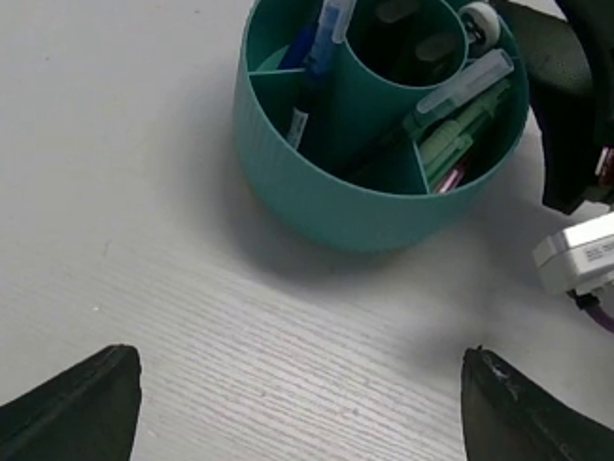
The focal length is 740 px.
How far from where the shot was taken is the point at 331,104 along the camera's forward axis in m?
0.363

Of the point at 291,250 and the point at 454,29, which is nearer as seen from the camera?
the point at 454,29

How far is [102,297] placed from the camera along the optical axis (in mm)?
396

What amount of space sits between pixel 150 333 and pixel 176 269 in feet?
0.128

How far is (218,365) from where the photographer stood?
392mm

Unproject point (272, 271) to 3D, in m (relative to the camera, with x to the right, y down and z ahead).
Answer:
(-0.019, 0.023, 0.420)

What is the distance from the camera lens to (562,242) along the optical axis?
317mm

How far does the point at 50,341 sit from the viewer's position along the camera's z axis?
1.253 feet

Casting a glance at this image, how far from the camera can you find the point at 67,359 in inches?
14.93

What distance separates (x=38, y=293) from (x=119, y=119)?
4.51 inches

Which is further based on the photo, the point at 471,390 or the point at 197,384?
the point at 197,384

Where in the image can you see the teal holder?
(312,169)

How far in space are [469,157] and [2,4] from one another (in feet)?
0.967

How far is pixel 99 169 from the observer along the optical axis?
0.427 meters

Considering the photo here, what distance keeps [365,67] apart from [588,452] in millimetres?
288

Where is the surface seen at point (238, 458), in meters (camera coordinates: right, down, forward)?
(-0.035, 0.117, 0.374)

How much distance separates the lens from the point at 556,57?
37.6cm

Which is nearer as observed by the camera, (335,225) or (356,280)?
(335,225)
